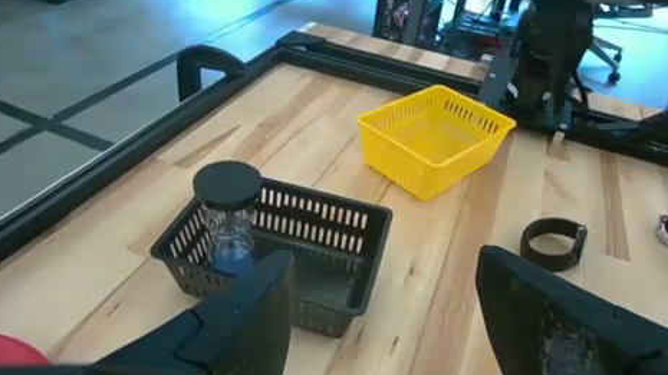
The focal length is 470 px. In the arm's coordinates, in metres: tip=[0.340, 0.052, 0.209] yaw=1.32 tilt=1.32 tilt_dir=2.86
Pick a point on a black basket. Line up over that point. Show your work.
Black basket: at (312, 223)
Spot straight below the gripper: below the image
Gap right in the image: about -0.024 m
Gap up in the image: about 0.233 m
Image right, in the arm's axes = (cos(yaw), sin(yaw)) = (cos(1.32), sin(1.32)) = (0.248, 0.969)
Image up, in the arm's axes = (-sin(yaw), cos(yaw)) = (-0.969, 0.248)
Move = gap right * image right + gap up * image up = -0.024 * (0.248, 0.969) + 0.233 * (-0.969, 0.248) = (-0.232, 0.035) m
Goal = tip + move = (0.340, 0.052) + (-0.232, 0.035) = (0.108, 0.087) m
Length of the move = sqrt((-0.232)^2 + 0.035^2) = 0.235 m
Lined up to begin with (within 0.02 m)? 0.235 >= 0.02, so no
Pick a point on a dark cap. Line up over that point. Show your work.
Dark cap: at (226, 180)
Spot straight below the gripper: below the image
Gap right in the image: about -0.084 m
Gap up in the image: about 0.183 m
Image right, in the arm's axes = (cos(yaw), sin(yaw)) = (cos(1.32), sin(1.32)) = (0.248, 0.969)
Image up, in the arm's axes = (-sin(yaw), cos(yaw)) = (-0.969, 0.248)
Move = gap right * image right + gap up * image up = -0.084 * (0.248, 0.969) + 0.183 * (-0.969, 0.248) = (-0.198, -0.036) m
Goal = tip + move = (0.340, 0.052) + (-0.198, -0.036) = (0.142, 0.016) m
Length of the move = sqrt((-0.198)^2 + (-0.036)^2) = 0.201 m
Lined up to begin with (within 0.02 m)? 0.201 >= 0.02, so no
